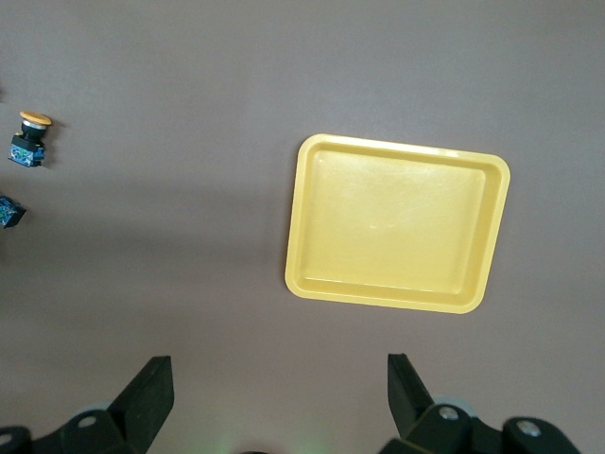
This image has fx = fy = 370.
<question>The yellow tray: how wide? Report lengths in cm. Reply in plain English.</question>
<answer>The span of the yellow tray from edge to edge is 33.1 centimetres.</answer>
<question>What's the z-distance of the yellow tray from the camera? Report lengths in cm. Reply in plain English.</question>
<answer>The yellow tray lies at roughly 60.5 centimetres from the camera.</answer>
